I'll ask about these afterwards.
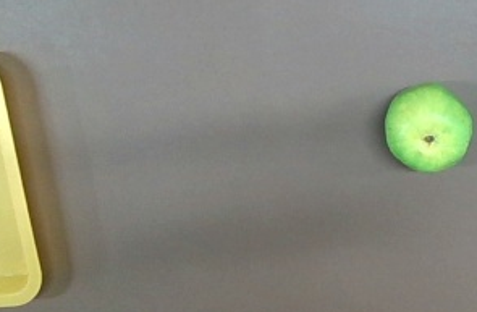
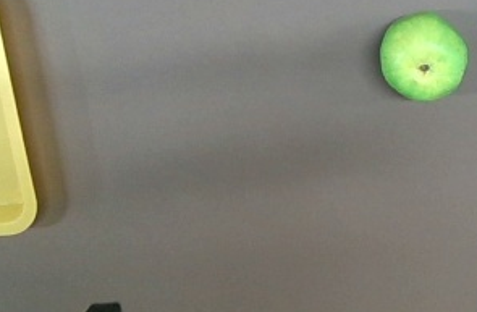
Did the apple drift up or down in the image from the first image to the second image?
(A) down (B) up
(B) up
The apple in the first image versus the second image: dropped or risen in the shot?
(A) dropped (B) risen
(A) dropped
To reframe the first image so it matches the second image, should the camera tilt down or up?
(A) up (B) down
(B) down
